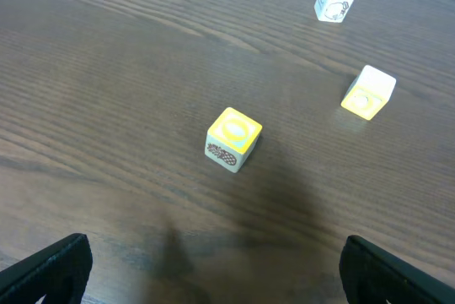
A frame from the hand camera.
> If the cream cube at <326, 13> is nudged a bit to the left in the camera view, does the horizontal gap between it and the block at <234, 130> shrink?
Yes.
> In OpenGL-style texture coordinates with v = 0 at the bottom of the image, which has the greater v, the block at <234, 130> or the cream cube at <326, 13>?
The cream cube.
> If the rule is 'grab the cream cube at <326, 13> unless it is farther from the camera than the block at <234, 130>', should the cream cube at <326, 13> be grabbed?
No.
> Should a gripper that must stay clear of the cream cube at <326, 13> avoid moving left from the block at <234, 130>, as seen by the camera?
No.
> Which is safer from a crop that removes the bottom part of the photo, the cream cube at <326, 13> or the block at <234, 130>?
The cream cube.
